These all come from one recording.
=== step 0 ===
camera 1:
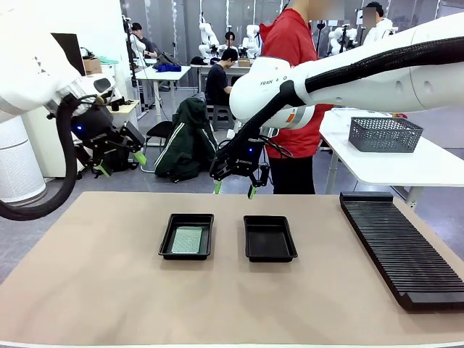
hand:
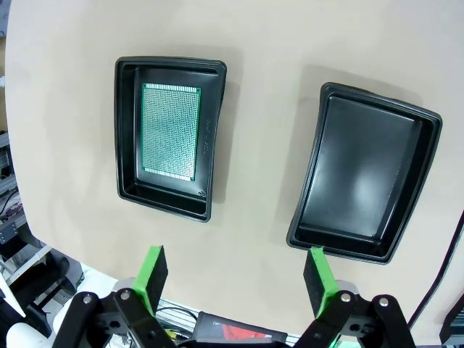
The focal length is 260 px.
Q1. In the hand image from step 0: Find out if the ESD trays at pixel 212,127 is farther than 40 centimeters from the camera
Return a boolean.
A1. False

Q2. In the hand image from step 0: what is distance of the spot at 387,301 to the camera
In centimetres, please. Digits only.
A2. 8.6

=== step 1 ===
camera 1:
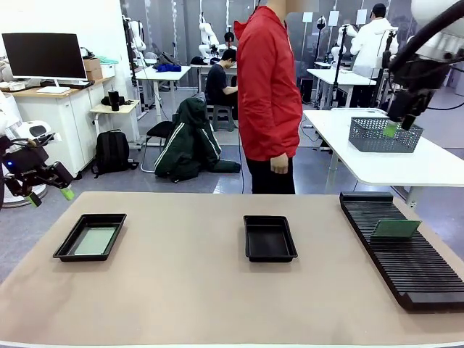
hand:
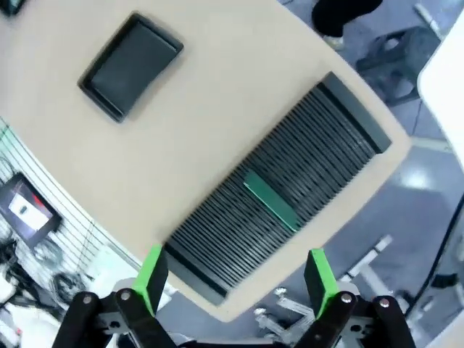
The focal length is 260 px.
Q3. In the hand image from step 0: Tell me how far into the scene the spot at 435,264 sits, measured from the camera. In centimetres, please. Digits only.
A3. 28.7

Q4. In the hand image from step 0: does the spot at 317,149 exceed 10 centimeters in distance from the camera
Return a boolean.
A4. True

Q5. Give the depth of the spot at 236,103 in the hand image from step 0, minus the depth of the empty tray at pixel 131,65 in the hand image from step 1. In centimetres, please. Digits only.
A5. -16.9

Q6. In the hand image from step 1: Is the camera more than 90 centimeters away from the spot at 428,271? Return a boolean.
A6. True

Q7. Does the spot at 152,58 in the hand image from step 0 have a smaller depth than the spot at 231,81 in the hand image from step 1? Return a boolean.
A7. True

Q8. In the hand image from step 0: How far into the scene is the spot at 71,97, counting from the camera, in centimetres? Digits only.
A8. 33.6

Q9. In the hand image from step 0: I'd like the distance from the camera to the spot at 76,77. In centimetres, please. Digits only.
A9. 32.0

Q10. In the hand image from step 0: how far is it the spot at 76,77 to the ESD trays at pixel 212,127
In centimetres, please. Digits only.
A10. 23.9

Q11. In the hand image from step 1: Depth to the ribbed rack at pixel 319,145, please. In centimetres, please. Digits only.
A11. 45.4

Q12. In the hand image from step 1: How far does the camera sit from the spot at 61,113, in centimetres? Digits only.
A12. 47.6

